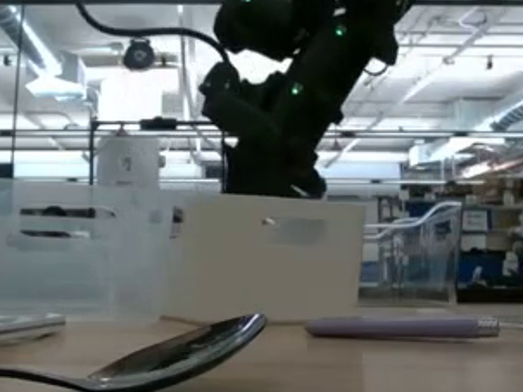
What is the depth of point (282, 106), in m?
0.464
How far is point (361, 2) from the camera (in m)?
0.464
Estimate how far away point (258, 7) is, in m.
0.478
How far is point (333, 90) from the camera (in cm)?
46.2
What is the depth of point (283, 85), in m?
0.470
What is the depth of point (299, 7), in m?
0.477
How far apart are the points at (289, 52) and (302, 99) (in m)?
0.063
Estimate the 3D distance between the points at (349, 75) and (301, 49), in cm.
4.6
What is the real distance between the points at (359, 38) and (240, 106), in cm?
13.1
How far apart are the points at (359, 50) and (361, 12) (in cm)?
4.4
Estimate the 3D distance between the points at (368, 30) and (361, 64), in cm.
2.8
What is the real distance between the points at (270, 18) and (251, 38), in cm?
2.6
